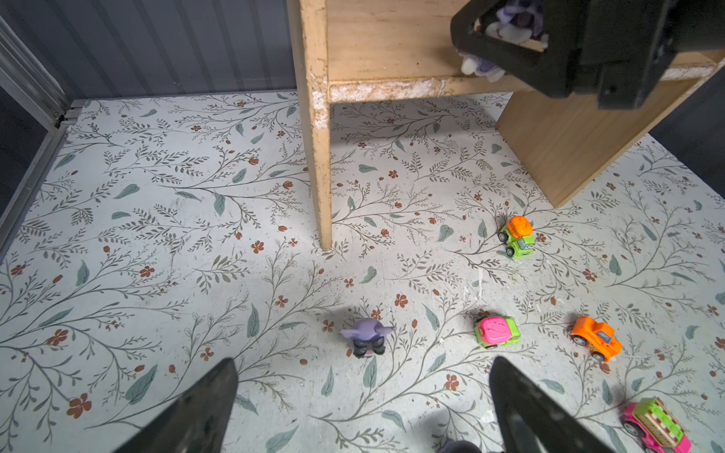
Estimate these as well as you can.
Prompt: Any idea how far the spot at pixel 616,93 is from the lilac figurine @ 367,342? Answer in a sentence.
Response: As the crow flies, the spot at pixel 616,93 to the lilac figurine @ 367,342 is 22.7 cm.

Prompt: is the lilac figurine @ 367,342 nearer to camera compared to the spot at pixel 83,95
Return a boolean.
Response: true

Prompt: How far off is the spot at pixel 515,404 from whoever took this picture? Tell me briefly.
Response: The depth of the spot at pixel 515,404 is 7.9 cm.

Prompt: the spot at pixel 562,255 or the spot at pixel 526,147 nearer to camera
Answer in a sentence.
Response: Depth-wise, of the spot at pixel 562,255 and the spot at pixel 526,147, the nearer is the spot at pixel 562,255.

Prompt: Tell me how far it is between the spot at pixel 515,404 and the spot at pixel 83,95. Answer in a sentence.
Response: As the crow flies, the spot at pixel 515,404 to the spot at pixel 83,95 is 74.9 cm.

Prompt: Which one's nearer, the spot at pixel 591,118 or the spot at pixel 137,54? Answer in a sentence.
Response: Of the spot at pixel 591,118 and the spot at pixel 137,54, the one in front from the camera's view is the spot at pixel 591,118.

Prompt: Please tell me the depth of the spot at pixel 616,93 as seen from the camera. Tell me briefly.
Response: The depth of the spot at pixel 616,93 is 10.0 cm.

